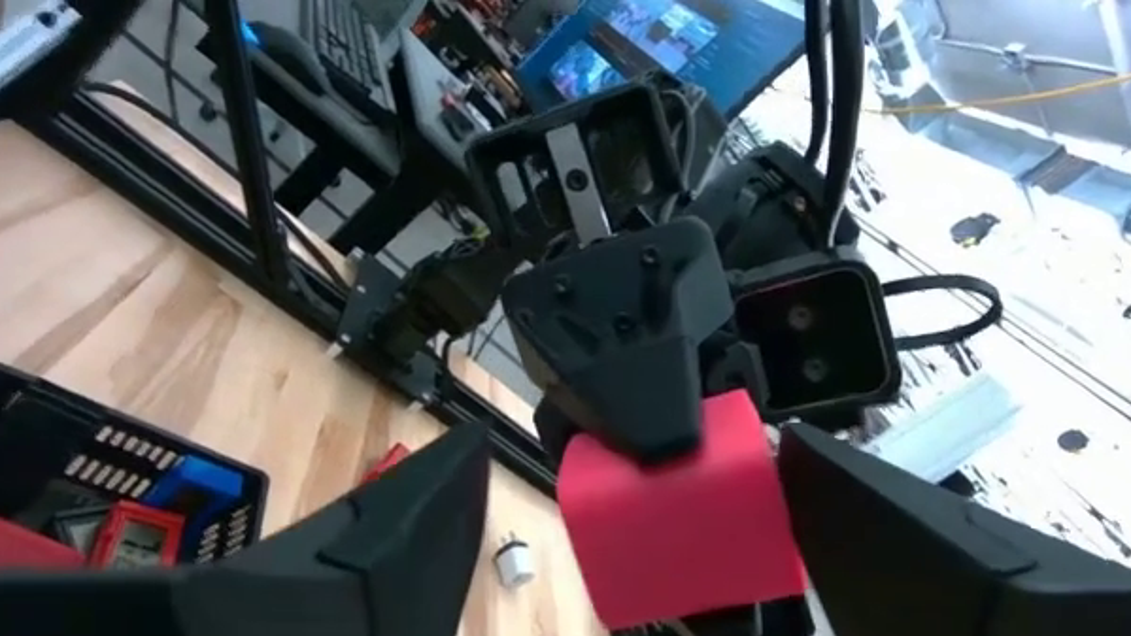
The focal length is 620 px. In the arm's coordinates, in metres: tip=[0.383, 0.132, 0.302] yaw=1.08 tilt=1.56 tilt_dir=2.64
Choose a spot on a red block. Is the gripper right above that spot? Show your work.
Red block: pixel (680, 529)
Going straight down, the gripper lands at: (636, 447)
Gap right in the image ≈ 0.010 m
Gap up in the image ≈ -0.013 m
Image right, in the arm's axes = (cos(yaw), sin(yaw)) = (cos(1.08), sin(1.08)) = (0.471, 0.882)
Image up, in the arm's axes = (-sin(yaw), cos(yaw)) = (-0.882, 0.471)
Move = gap right × image right + gap up × image up = 0.010 × (0.471, 0.882) + (-0.013) × (-0.882, 0.471) = (0.016, 0.003) m
Goal = tip + move = (0.383, 0.132) + (0.016, 0.003) = (0.399, 0.135) m
Distance to move = √(0.016² + 0.003²) = 0.016 m
Lined up (within 0.02 m)? 0.016 < 0.02, so yes
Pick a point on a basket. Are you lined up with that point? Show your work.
Basket: pixel (68, 455)
Going straight down, the gripper lands at: (636, 447)
Gap right in the image ≈ -0.105 m
Gap up in the image ≈ 0.182 m
Image right, in the arm's axes = (cos(yaw), sin(yaw)) = (cos(1.08), sin(1.08)) = (0.471, 0.882)
Image up, in the arm's axes = (-sin(yaw), cos(yaw)) = (-0.882, 0.471)
Move = gap right × image right + gap up × image up = -0.105 × (0.471, 0.882) + 0.182 × (-0.882, 0.471) = (-0.210, -0.007) m
Goal = tip + move = (0.383, 0.132) + (-0.210, -0.007) = (0.173, 0.125) m
Distance to move = √((-0.210)² + (-0.007)²) = 0.210 m
Lined up (within 0.02 m)? 0.210 ≥ 0.02, so no
